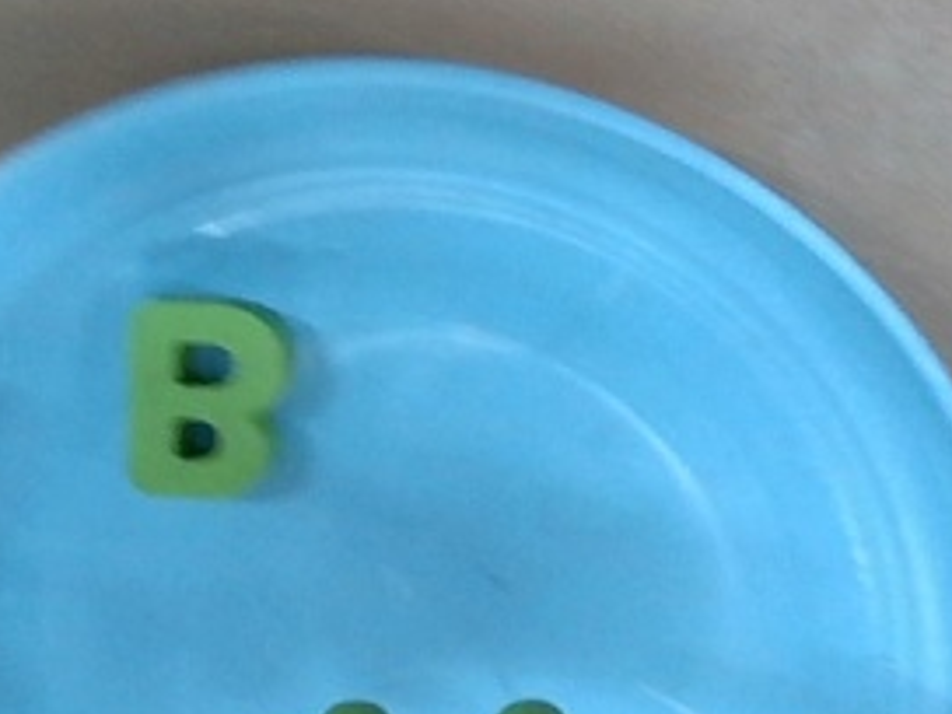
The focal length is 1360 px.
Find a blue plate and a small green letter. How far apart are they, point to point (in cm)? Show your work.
Blue plate: pixel (635, 467), depth ≈ 20.9 cm
Small green letter: pixel (208, 355), depth ≈ 20.8 cm
Difference across the image ≈ 6.8 cm
Depth difference = 20.9 - 20.8 = 0.1 cm
Distance = sqrt(difference across the image^2 + depth difference^2) = sqrt(6.8^2 + 0.1^2) = 6.8 cm
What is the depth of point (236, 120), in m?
0.191
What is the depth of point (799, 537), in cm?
20.6
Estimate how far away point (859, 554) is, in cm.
20.4
